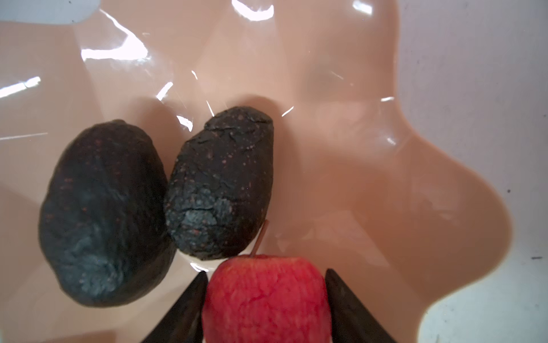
[request] Comparing the glossy fruit bowl located at (168, 68) with the avocado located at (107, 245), which one lies farther from the fingertips of the gripper?
[reply] glossy fruit bowl
[request] i need to know: does the glossy fruit bowl located at (168, 68) go farther from the camera or closer to the camera when it's moved to the red apple?
[reply] closer
[request] hey, in this photo is the glossy fruit bowl located at (168, 68) on the left or right side of the red apple?
[reply] left
[request] The red apple stays where it is. Does the glossy fruit bowl located at (168, 68) need to move up or down in the image to get there?
[reply] down
